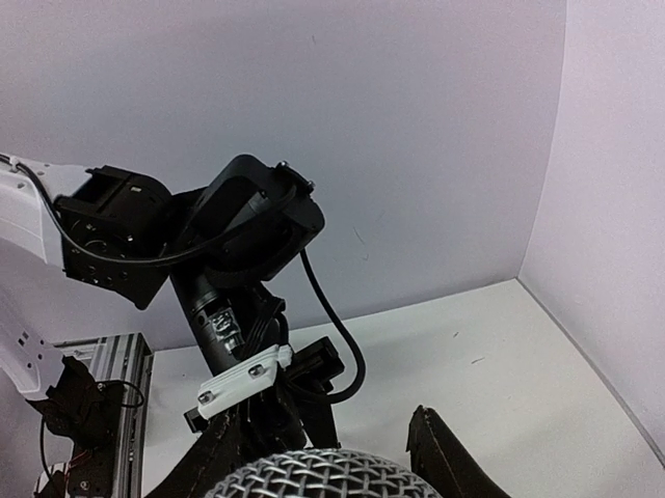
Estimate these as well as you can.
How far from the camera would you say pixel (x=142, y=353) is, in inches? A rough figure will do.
21 inches
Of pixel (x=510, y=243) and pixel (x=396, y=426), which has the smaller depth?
Pixel (x=396, y=426)
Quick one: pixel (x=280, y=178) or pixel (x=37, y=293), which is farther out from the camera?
Pixel (x=37, y=293)
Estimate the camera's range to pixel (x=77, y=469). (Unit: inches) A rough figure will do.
14 inches
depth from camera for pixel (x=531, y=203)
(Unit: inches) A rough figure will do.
23 inches
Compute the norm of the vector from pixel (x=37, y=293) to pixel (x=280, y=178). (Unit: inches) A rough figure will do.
21 inches
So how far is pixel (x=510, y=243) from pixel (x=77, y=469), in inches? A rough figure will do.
32 inches
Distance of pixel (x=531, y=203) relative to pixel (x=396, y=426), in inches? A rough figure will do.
18 inches
